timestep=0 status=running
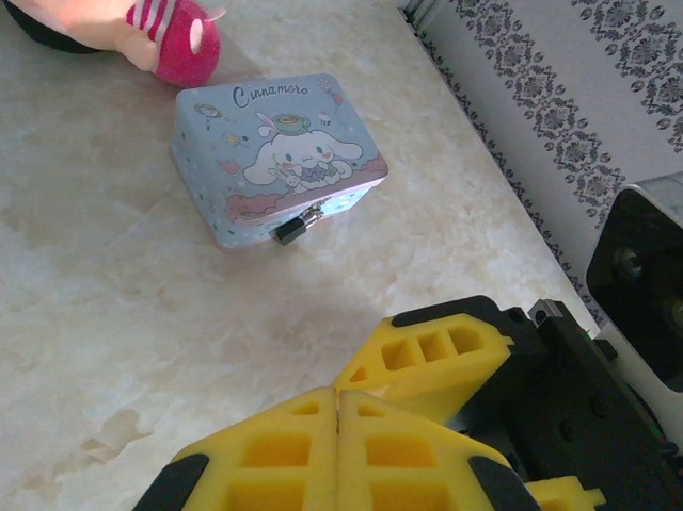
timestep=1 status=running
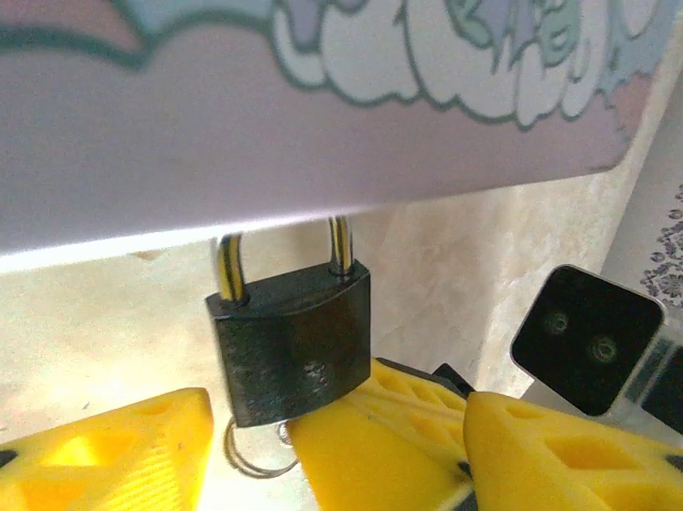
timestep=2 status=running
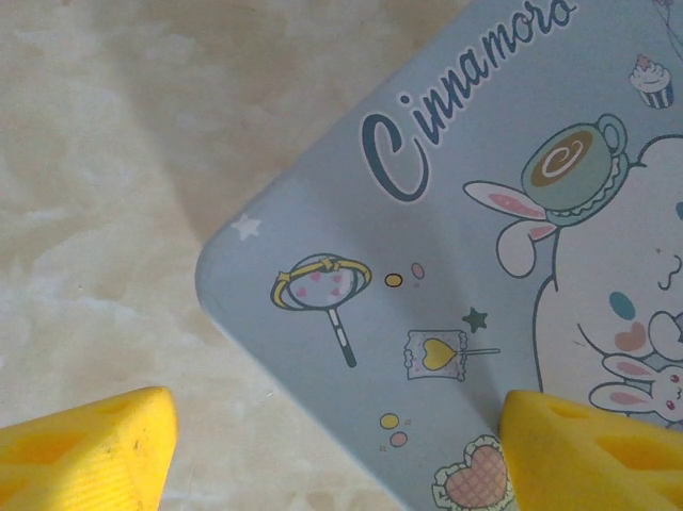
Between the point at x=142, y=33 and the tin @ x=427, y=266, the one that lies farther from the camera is the point at x=142, y=33.
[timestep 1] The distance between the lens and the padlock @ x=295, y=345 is 8.3cm.
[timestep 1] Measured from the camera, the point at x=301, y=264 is 14.3cm away.
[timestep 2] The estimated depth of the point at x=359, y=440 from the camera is 9.3cm.
